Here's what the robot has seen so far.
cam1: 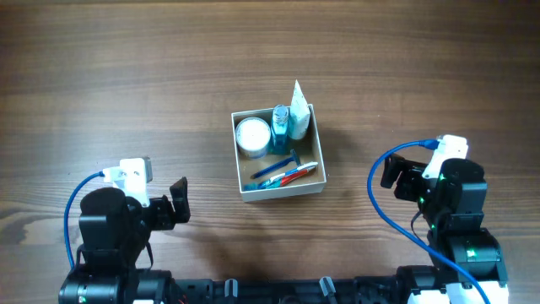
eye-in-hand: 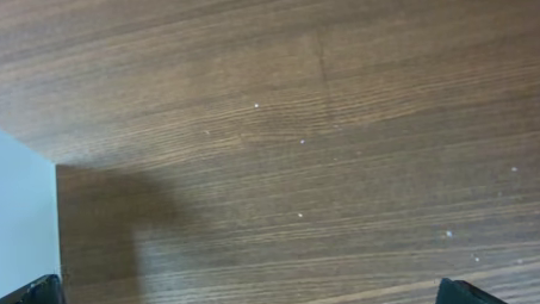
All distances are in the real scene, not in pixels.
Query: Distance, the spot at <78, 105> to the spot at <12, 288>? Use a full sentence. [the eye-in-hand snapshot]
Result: As the crow flies, the spot at <78, 105> to the spot at <12, 288> is 0.173 meters.
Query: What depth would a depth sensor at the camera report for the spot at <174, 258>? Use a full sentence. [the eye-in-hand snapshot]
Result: Measured from the camera, the spot at <174, 258> is 0.277 meters away.
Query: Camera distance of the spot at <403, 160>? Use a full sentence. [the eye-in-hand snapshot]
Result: The camera is separated from the spot at <403, 160> by 0.285 meters.
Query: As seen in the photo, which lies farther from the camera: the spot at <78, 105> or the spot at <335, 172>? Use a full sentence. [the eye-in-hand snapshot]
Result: Comparing how far the spot at <78, 105> and the spot at <335, 172> are from the camera, the farther is the spot at <78, 105>.
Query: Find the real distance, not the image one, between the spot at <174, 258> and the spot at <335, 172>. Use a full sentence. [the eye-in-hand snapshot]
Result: The vector from the spot at <174, 258> to the spot at <335, 172> has a length of 0.133 meters.
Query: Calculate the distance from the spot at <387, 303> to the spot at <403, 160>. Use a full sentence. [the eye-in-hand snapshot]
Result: Going straight from the spot at <387, 303> to the spot at <403, 160> covers 0.101 meters.
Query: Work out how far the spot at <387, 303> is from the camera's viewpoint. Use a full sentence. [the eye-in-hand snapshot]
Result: From the lens, the spot at <387, 303> is about 0.247 meters away.
